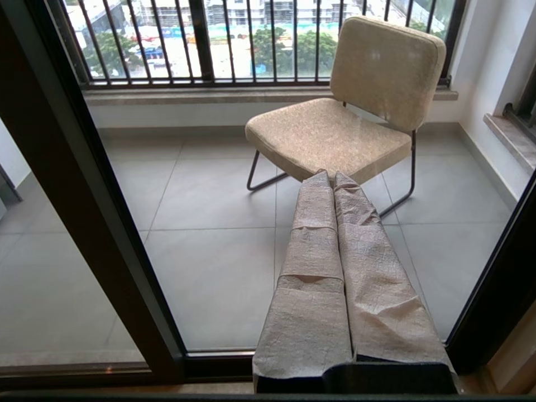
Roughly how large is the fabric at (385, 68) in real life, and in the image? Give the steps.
Physical size ≈ 38.6 cm
Endpoints: (371, 112), (399, 26)
Apparent size = √((399 − 371)² + (112 − 26)²) = 90 px
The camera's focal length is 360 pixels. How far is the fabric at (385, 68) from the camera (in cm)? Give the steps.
Distance = focal length × physical size ÷ apparent size = 360 × 38.6 ÷ 90 = 154.4 cm
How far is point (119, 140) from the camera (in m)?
2.221
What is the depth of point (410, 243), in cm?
161.9
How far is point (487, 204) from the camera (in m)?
1.783
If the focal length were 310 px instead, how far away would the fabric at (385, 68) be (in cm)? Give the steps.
Distance = focal length × physical size ÷ apparent size = 310 × 38.6 ÷ 90 = 133.0 cm
